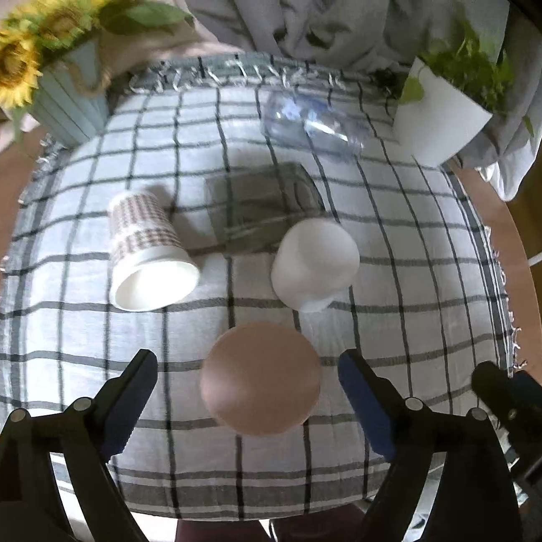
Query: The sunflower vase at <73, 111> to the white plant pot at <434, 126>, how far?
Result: The straight-line distance between the sunflower vase at <73, 111> and the white plant pot at <434, 126> is 20.0 inches.
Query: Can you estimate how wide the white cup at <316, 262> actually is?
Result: Side to side, the width of the white cup at <316, 262> is about 2.3 inches.
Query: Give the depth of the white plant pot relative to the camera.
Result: The range from the camera to the white plant pot is 9.4 inches.
